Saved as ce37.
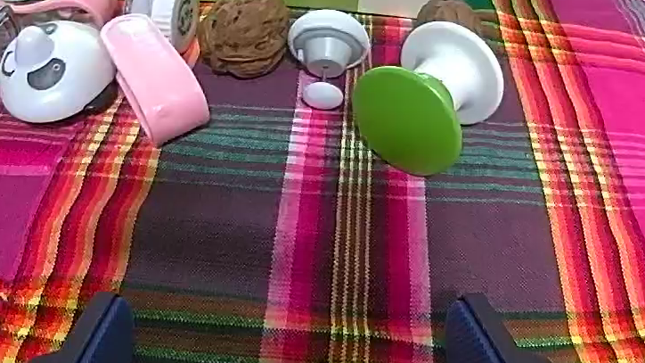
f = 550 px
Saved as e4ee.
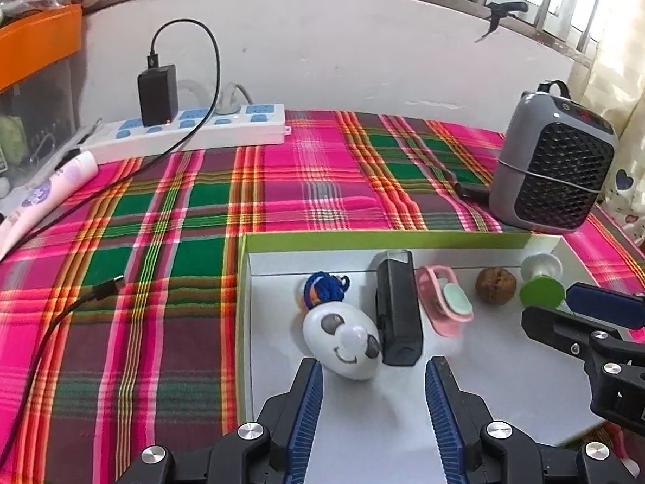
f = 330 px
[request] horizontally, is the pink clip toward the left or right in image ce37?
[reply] left
